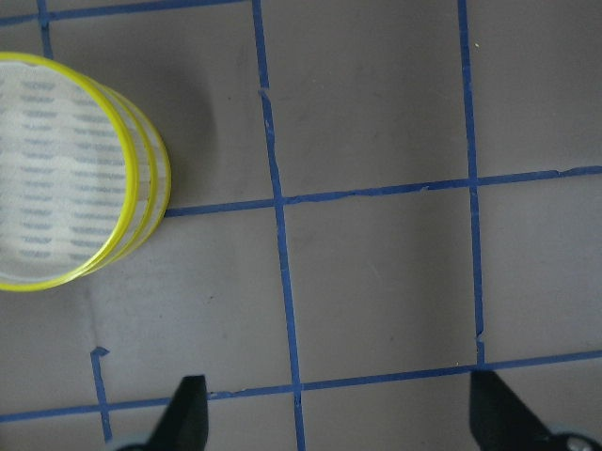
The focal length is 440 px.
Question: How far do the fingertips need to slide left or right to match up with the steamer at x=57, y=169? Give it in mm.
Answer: 253 mm left

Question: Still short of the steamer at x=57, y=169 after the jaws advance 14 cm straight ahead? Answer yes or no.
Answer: yes

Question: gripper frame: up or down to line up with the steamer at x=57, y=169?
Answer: up

